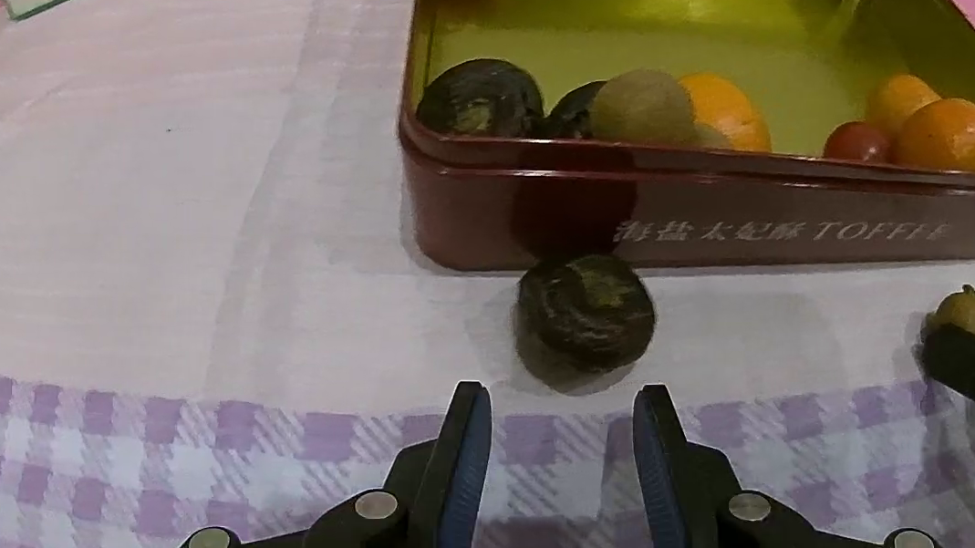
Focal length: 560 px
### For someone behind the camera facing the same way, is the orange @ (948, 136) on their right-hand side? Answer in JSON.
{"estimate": "yes"}

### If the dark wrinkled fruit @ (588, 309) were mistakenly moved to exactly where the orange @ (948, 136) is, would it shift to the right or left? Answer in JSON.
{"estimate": "right"}

